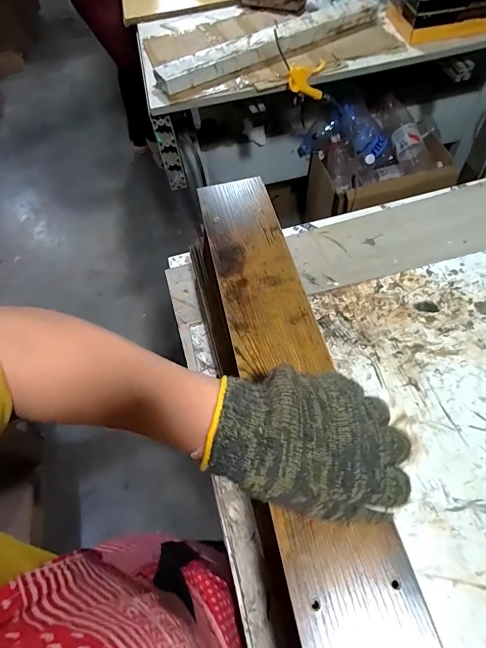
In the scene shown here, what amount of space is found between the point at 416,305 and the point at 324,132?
112.5 centimetres

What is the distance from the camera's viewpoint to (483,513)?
40.2 cm

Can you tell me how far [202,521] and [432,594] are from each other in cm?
104.3

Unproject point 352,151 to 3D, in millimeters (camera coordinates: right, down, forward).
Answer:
(402, -635, 1397)

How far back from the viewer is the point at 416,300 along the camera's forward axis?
0.553m

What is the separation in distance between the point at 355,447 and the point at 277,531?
3.87 inches

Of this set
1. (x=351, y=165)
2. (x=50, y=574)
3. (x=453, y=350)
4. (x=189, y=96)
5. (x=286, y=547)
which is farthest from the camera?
(x=351, y=165)

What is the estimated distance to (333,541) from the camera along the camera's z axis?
27.1 centimetres

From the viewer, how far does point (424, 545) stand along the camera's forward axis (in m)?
0.390

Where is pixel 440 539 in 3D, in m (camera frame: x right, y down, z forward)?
(0.204, 0.222, 0.392)

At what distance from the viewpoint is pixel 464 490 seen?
0.414 meters

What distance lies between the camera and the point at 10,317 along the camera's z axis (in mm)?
281

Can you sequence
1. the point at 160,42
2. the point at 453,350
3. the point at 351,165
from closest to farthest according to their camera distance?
the point at 453,350 → the point at 160,42 → the point at 351,165

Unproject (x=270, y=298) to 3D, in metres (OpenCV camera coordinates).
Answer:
(0.028, -0.026, 0.391)

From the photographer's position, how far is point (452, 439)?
443 millimetres

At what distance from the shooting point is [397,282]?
57.3 centimetres

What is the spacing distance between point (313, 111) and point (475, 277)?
1.070 m

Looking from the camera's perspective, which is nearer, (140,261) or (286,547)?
(286,547)

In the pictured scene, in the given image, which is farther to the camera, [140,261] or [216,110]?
[140,261]

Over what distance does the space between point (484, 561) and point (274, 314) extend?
1.061 feet

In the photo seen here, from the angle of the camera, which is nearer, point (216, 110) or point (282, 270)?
point (282, 270)

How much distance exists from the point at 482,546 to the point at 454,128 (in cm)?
175.9

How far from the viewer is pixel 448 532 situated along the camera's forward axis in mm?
395
